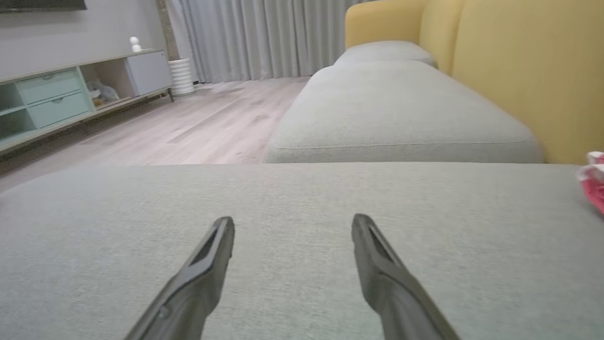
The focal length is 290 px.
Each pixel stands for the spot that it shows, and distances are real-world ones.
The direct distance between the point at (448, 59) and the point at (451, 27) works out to 0.14 metres.
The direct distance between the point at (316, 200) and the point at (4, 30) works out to 2.67 metres.
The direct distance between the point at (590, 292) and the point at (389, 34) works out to 2.73 metres.
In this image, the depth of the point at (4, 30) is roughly 1.84 metres.
